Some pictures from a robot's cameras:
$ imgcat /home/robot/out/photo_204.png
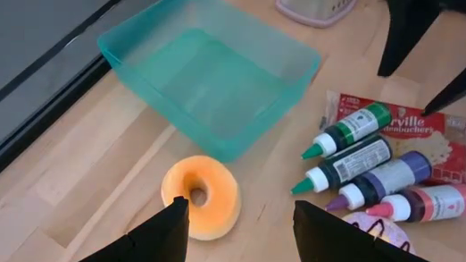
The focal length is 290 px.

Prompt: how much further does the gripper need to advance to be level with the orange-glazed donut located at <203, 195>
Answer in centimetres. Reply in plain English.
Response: Counting only the direction the gripper points, the orange-glazed donut located at <203, 195> is ahead of the jaw tips by 20.4 centimeters.

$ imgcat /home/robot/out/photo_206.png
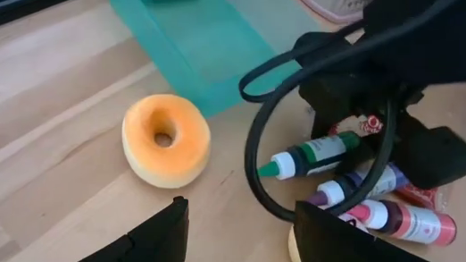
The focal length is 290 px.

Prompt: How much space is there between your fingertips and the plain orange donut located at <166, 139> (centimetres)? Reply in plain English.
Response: The straight-line distance between the gripper tips and the plain orange donut located at <166, 139> is 19.5 centimeters.

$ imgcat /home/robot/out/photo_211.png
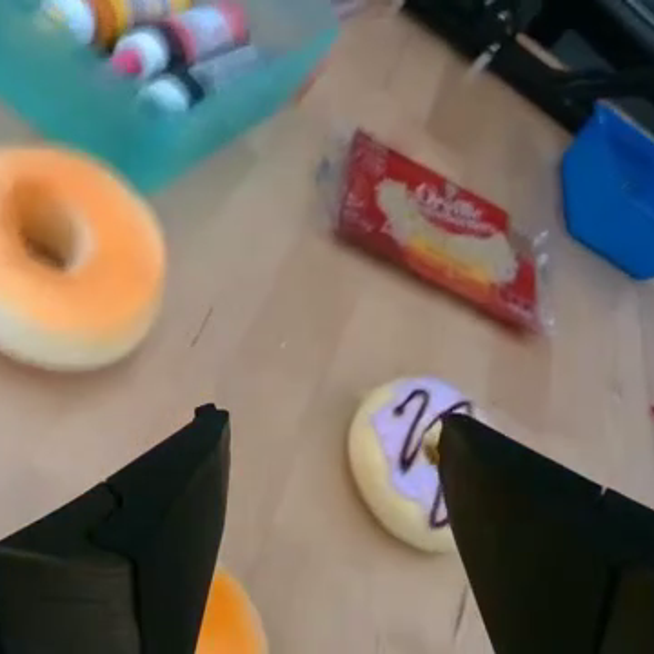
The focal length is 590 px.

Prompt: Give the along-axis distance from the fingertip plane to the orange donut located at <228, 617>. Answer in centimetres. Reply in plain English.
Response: The remaining forward travel before the fingers are even with the orange donut located at <228, 617> is 5.0 centimeters.

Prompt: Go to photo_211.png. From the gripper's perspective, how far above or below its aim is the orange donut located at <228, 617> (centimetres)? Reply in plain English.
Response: From the hand camera's perspective, the orange donut located at <228, 617> is offset from the gripper centerline by 9.5 centimeters down.

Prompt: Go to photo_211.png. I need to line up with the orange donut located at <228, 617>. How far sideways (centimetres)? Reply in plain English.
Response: The horizontal offset in the image from the tool tip to the orange donut located at <228, 617> is 2.7 centimeters to the left.

